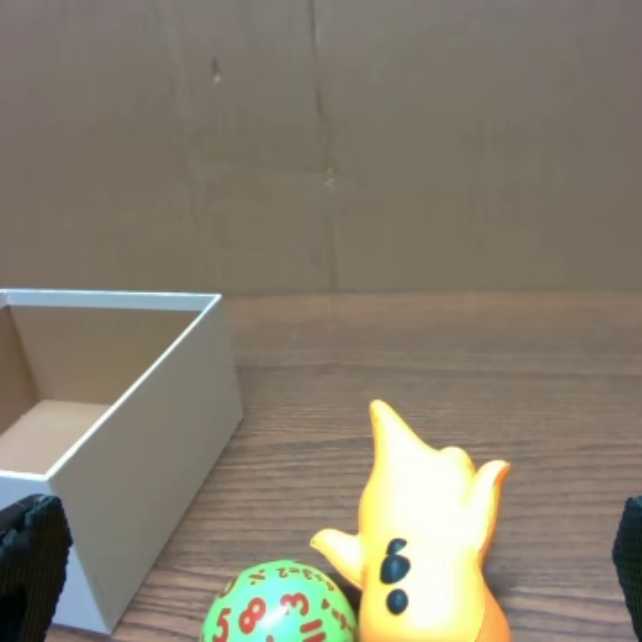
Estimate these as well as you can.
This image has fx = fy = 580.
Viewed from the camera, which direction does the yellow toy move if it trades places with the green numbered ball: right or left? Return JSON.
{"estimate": "left"}
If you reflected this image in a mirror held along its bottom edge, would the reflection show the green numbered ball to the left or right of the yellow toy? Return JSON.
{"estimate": "left"}
